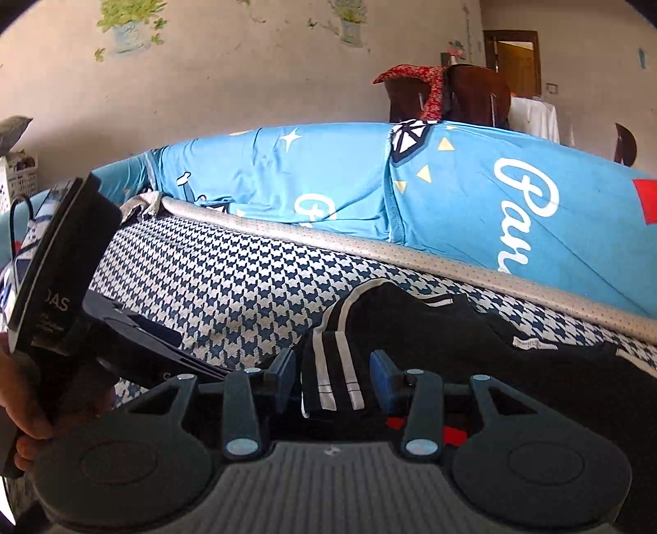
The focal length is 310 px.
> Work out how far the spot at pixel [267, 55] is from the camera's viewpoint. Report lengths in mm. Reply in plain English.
1166mm.
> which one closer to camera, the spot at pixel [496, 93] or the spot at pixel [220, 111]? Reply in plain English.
The spot at pixel [496, 93].
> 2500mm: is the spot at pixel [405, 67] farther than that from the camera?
No
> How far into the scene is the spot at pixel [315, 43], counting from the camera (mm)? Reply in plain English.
The depth is 1272mm.
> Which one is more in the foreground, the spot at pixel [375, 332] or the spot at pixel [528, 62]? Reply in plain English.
The nearer one is the spot at pixel [375, 332].
